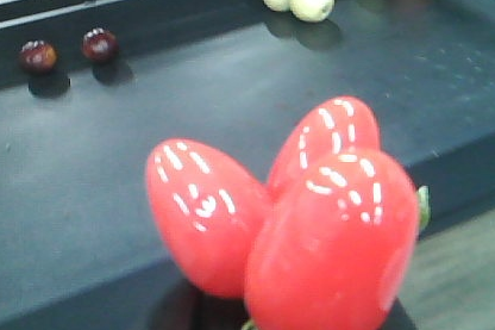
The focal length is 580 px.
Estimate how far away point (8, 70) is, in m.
1.083
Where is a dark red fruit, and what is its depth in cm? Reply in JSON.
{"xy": [100, 42], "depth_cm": 104.2}
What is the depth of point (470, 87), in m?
0.894
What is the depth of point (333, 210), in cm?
8.7
